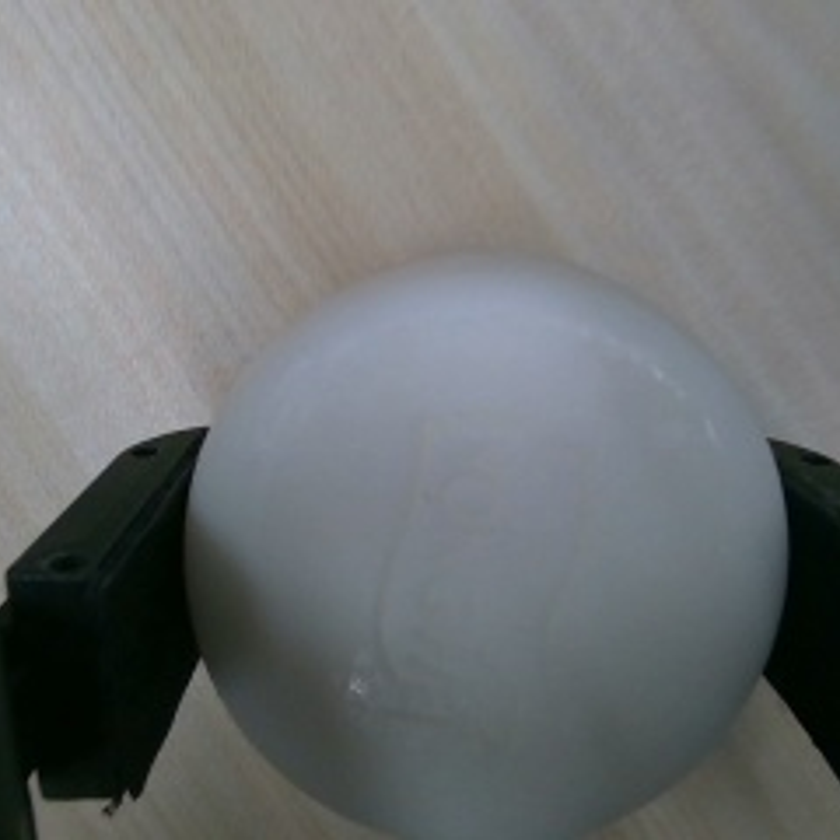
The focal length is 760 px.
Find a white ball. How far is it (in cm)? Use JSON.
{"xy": [488, 551], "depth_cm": 7.1}
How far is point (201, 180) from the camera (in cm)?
11.4
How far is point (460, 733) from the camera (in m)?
0.073
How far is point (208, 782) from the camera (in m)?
0.128
